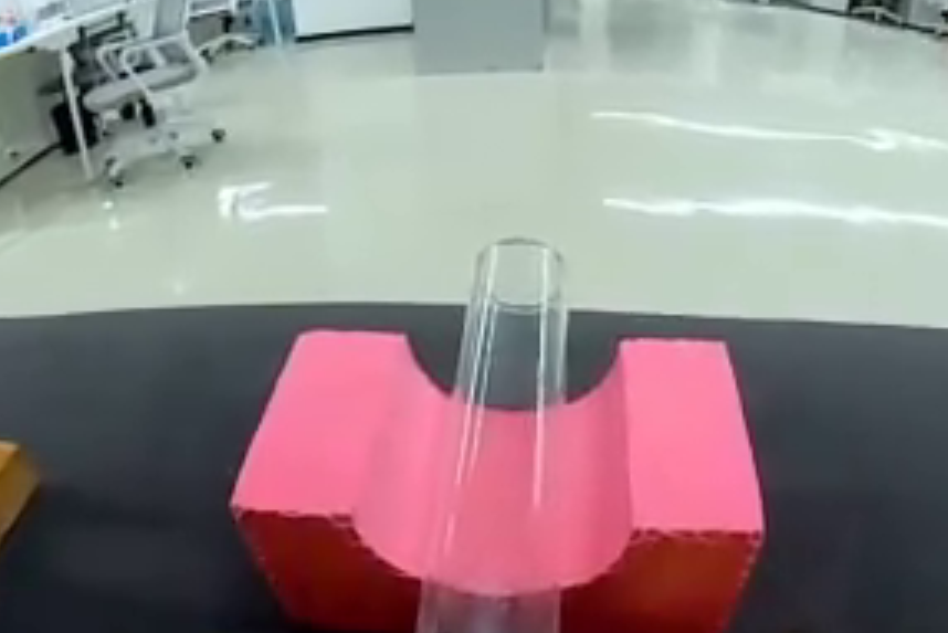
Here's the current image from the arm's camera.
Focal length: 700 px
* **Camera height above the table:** 11 cm.
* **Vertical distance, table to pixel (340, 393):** 4 cm.
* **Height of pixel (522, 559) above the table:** 3 cm.
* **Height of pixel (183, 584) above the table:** 0 cm.
